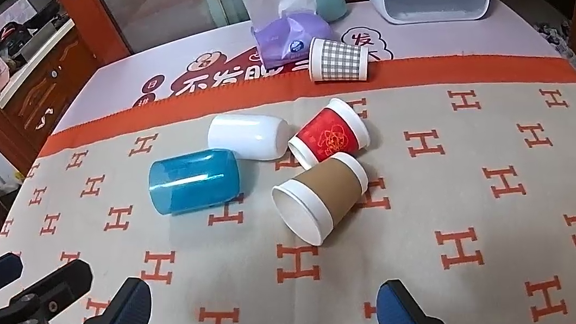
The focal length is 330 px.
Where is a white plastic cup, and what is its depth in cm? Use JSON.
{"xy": [250, 136], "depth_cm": 41.9}
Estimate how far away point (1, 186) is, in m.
1.32
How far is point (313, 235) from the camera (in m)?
0.35
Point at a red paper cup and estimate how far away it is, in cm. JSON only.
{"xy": [337, 129], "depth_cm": 37.7}
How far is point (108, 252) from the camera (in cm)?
44.4
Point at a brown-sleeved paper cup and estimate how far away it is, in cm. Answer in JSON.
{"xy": [313, 202], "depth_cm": 32.2}
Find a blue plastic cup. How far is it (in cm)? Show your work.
Location: (195, 180)
Edge pixels: (149, 191), (238, 171)
Apparent span = sqrt((238 - 149)^2 + (191 - 171)^2) = 91 px
Physical span ≈ 11.6 cm
Distance = focal length * physical span / apparent span = 330 * 11.6 / 91 = 42.1 cm
